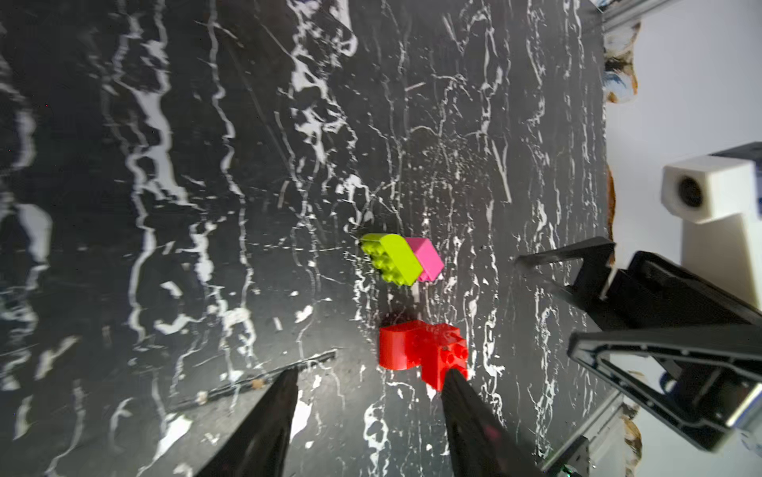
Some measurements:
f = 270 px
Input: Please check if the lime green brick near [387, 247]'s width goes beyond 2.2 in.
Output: no
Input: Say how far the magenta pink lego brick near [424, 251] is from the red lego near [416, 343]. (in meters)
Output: It comes to 0.076 m.
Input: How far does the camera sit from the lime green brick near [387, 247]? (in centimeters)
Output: 20.9 cm from the camera.
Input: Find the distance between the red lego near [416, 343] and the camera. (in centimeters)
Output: 23.2 cm or so.
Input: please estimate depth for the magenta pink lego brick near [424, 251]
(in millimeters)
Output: Approximately 228 mm.
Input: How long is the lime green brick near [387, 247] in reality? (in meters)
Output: Looks like 0.049 m.
